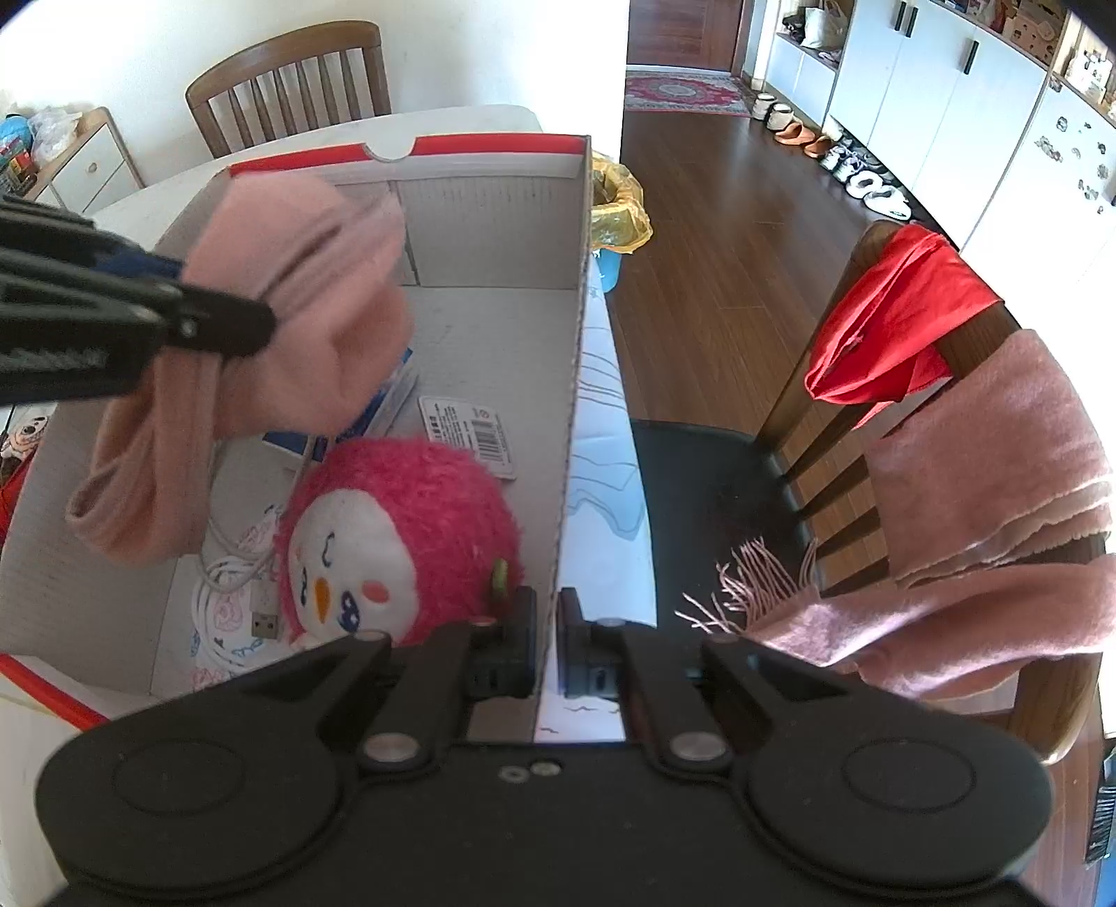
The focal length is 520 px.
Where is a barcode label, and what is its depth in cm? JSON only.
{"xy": [475, 433], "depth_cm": 24.5}
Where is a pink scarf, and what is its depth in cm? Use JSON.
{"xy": [977, 531], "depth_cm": 29.9}
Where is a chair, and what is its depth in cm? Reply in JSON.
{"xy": [974, 340], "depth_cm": 29.8}
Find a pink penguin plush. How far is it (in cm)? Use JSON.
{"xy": [405, 538], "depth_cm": 14.8}
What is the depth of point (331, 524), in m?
0.16
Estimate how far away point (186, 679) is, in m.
0.20
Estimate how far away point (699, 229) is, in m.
1.49
